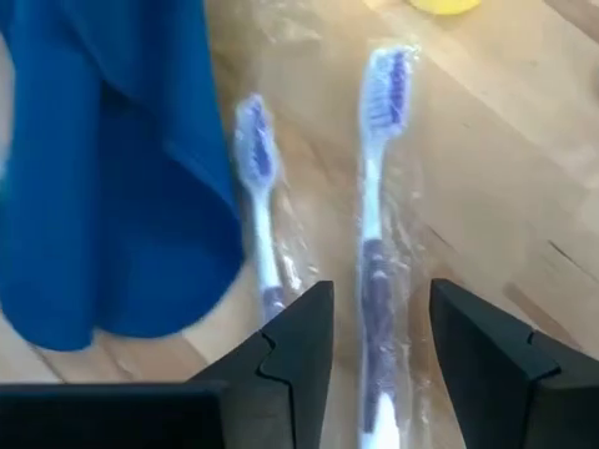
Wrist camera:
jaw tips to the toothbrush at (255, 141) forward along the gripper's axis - 5 cm.
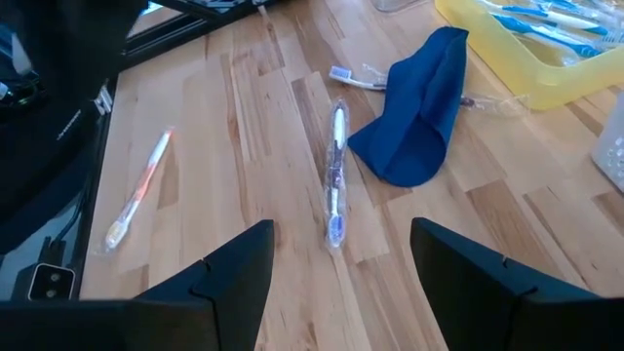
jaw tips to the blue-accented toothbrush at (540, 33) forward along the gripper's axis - 28 cm.
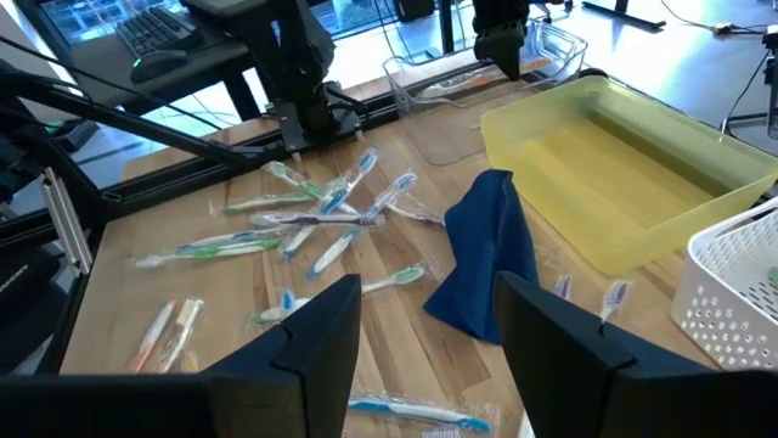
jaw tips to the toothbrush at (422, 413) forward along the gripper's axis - 14 cm.
